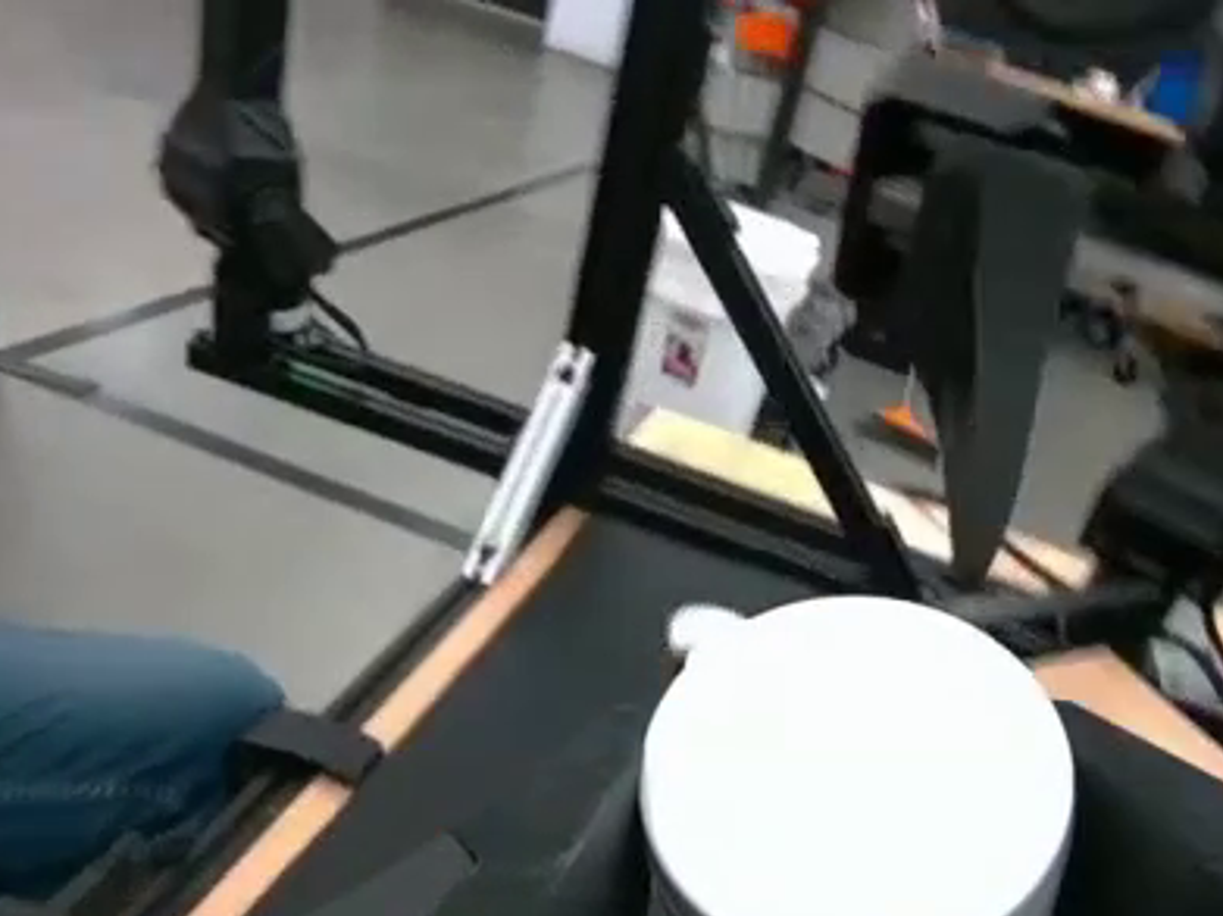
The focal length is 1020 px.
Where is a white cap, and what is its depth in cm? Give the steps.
Pixel: (855, 798)
Endpoints: (642, 794), (1071, 794)
Span in pixels = 1071 - 642 = 429 px
Physical span: about 3.7 cm
Distance = focal length * physical span / span in pixels = 1020 * 3.7 / 429 = 8.8 cm
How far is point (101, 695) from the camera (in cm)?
68.1
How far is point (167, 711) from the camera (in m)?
0.700
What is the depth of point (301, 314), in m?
0.681
